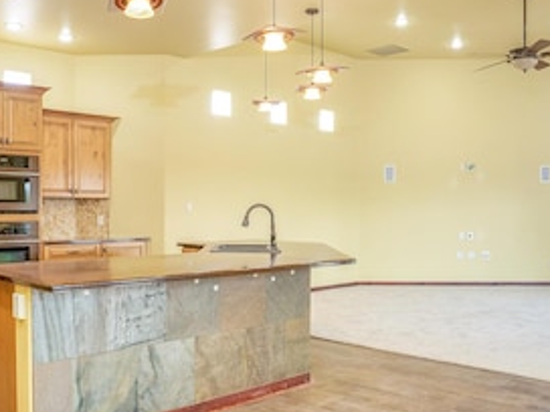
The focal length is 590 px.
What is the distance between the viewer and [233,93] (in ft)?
27.4

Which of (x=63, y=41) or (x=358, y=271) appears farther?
(x=358, y=271)

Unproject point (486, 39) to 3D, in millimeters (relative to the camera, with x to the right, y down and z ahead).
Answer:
(2891, -2297, 8582)

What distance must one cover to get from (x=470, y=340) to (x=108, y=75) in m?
5.24

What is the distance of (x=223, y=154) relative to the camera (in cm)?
821

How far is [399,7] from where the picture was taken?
693 centimetres

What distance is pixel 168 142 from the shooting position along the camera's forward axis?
773 centimetres

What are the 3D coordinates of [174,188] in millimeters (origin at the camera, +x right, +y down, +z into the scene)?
(-1332, -219, 7730)

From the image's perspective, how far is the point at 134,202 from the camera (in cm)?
754

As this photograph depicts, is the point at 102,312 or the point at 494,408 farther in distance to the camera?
the point at 494,408

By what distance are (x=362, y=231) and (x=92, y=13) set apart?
5661 mm

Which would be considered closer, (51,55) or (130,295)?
(130,295)

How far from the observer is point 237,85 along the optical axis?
27.4 feet

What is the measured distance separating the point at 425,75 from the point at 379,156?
150 cm

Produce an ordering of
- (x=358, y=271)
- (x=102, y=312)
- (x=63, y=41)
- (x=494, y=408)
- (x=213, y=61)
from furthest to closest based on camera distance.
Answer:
(x=358, y=271) > (x=213, y=61) > (x=63, y=41) > (x=494, y=408) > (x=102, y=312)

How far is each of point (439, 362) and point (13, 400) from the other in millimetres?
3402

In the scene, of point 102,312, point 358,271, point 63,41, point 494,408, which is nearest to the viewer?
point 102,312

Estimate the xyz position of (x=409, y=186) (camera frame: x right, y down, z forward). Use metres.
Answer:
(2.16, -0.30, 9.91)

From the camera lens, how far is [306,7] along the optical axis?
5.76m

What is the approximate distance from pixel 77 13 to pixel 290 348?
389 cm

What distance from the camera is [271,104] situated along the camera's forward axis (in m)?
6.84

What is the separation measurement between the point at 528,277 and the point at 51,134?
768cm

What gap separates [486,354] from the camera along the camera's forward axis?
533 centimetres
